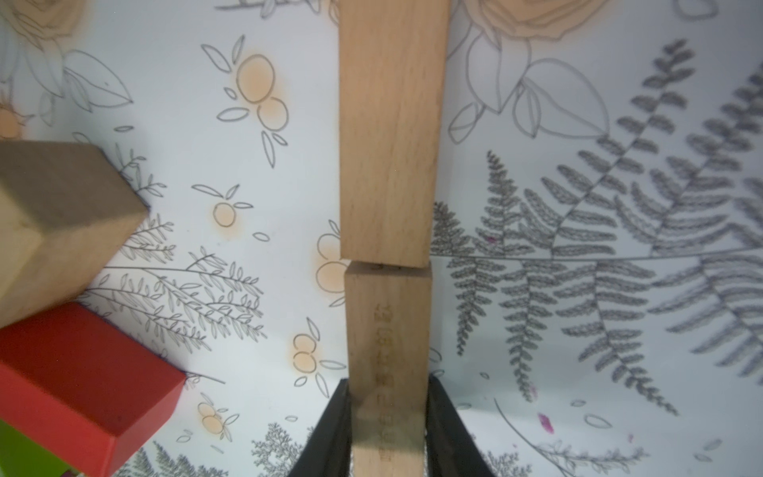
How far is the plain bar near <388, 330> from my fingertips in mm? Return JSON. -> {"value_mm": 31}
